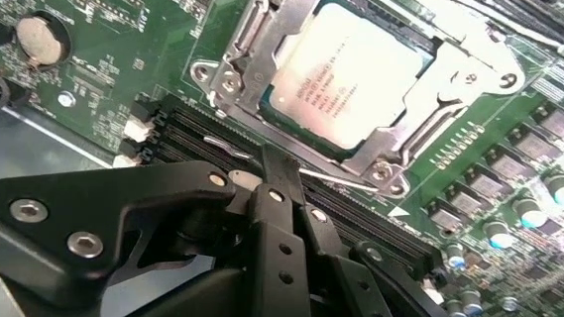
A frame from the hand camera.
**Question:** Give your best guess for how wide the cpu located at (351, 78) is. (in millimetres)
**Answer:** ~44 millimetres

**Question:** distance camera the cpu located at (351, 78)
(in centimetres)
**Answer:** ~13.8 centimetres

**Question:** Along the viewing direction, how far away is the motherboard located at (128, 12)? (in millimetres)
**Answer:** ~152 millimetres

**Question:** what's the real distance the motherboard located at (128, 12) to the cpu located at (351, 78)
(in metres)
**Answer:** ~0.089 metres

